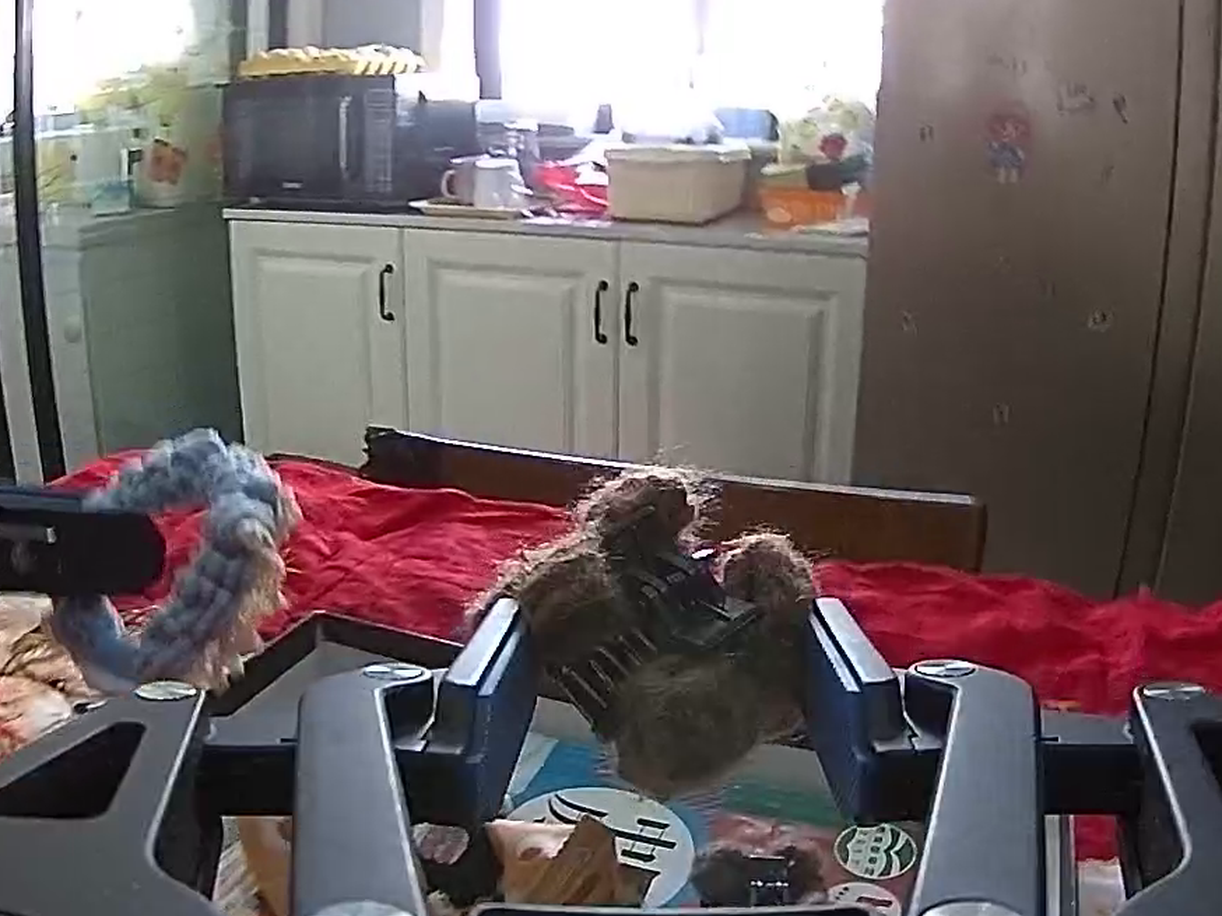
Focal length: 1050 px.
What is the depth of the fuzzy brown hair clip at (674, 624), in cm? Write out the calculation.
Real size: about 4.2 cm
Edges: (573, 509), (776, 739)
Size in the image = sqrt((776 - 573)^2 + (739 - 509)^2) = 307 px
Depth = focal length * real size / size in the image = 1050 * 4.2 / 307 = 14.4 cm
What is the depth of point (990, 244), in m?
1.29
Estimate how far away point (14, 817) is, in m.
0.06
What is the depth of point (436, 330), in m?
1.98
